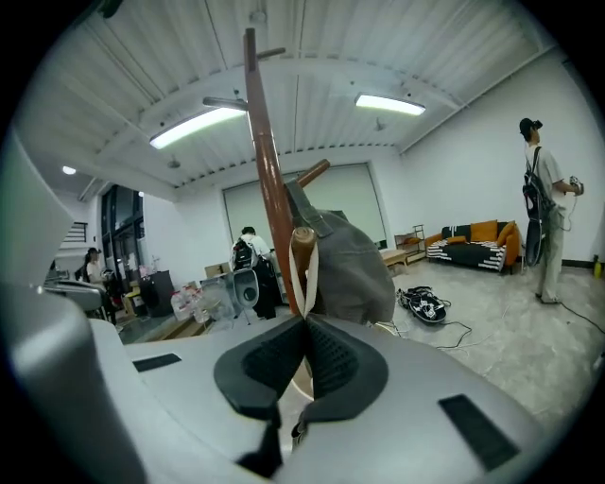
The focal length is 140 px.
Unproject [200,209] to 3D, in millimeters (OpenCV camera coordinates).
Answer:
(-3087, -1088, 3685)

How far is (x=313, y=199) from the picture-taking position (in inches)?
169.21

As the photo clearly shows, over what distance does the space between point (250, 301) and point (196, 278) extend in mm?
3088

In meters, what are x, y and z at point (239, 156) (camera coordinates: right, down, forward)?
(-1.731, -2.405, 3.302)

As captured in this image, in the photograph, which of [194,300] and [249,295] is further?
[194,300]

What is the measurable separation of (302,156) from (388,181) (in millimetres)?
2872

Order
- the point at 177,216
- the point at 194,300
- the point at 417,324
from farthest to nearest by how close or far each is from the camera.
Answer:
the point at 177,216 → the point at 194,300 → the point at 417,324

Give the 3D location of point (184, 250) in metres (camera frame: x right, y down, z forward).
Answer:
(-3.677, 0.135, 3.675)

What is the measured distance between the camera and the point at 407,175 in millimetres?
4055

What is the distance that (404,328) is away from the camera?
1.492 meters

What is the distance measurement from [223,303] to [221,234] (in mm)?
1933

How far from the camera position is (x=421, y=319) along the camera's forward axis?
1.450 metres

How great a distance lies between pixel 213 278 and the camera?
9.823 feet

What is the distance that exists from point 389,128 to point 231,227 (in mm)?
5500

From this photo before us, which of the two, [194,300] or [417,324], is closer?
[417,324]

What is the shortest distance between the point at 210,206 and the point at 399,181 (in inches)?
241.20

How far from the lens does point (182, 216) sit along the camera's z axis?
360.9 cm

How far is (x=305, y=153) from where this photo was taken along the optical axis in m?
3.875

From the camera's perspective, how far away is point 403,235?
4147mm

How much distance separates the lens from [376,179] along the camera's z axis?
411.4 cm

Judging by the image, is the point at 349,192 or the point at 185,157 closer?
the point at 185,157

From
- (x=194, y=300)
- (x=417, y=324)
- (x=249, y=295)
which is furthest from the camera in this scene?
(x=194, y=300)

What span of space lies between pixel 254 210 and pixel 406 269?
4.714 m
